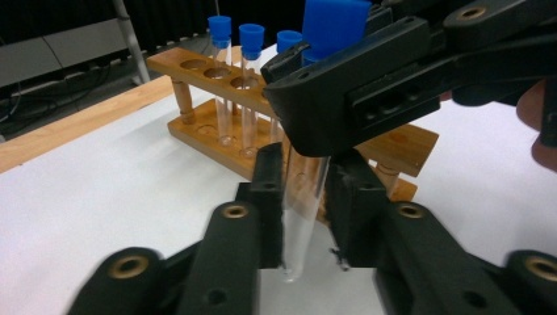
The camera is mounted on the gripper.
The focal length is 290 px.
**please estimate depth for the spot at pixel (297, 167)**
About 8.3 centimeters.

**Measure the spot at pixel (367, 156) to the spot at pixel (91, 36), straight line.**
I'd say 168.2 centimeters.

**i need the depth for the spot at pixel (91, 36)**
It's roughly 139.4 centimeters from the lens.

